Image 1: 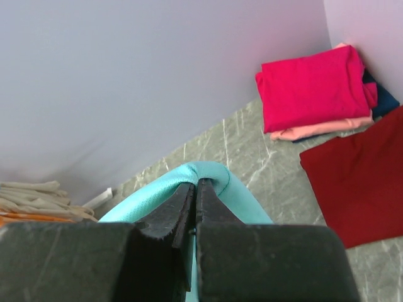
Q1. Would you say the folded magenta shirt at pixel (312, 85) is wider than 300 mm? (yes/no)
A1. no

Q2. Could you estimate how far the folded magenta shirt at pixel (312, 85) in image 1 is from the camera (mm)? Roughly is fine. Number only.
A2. 561

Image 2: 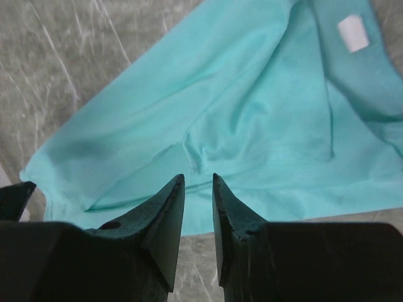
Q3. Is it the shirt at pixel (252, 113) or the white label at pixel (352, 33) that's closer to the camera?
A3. white label

